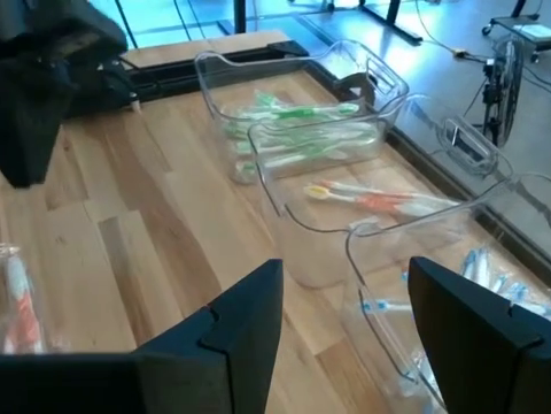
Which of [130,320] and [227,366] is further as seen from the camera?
[130,320]

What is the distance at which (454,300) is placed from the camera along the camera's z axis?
0.07m

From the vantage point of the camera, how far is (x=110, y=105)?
567 millimetres

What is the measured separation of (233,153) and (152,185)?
111mm

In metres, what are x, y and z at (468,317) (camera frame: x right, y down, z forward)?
(0.037, 0.021, 0.068)

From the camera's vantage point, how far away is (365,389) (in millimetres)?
306

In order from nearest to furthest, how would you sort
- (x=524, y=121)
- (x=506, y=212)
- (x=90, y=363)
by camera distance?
(x=90, y=363)
(x=506, y=212)
(x=524, y=121)

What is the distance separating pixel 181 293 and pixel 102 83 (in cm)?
35.2

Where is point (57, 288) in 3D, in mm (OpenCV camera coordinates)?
(-207, 78, 380)

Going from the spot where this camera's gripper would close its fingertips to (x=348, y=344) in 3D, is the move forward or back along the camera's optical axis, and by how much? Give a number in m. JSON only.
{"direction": "forward", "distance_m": 0.228}

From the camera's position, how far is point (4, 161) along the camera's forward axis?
29.9 centimetres

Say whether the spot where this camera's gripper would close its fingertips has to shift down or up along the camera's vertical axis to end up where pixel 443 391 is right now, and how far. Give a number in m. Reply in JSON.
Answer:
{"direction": "down", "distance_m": 0.023}

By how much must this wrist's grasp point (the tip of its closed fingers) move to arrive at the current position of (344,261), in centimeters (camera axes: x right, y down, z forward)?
(5.4, 4.2, 29.6)

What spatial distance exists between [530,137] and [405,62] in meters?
1.06

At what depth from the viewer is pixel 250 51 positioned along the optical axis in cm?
71.1

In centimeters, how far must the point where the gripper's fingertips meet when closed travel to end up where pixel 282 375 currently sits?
24.5

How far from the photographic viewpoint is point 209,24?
9.389ft

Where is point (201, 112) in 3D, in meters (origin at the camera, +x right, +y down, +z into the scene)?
(-0.112, -0.147, 0.590)

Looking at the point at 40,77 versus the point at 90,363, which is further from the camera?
the point at 40,77

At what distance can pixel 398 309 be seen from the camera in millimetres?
352

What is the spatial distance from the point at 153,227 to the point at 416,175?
1.137ft

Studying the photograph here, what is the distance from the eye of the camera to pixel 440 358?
81 mm

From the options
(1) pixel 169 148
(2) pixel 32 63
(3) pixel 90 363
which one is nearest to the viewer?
(3) pixel 90 363

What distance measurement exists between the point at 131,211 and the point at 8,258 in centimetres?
12.1

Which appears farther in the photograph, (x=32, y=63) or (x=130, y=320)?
(x=130, y=320)

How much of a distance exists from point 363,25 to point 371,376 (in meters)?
3.33

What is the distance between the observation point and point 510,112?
1646mm
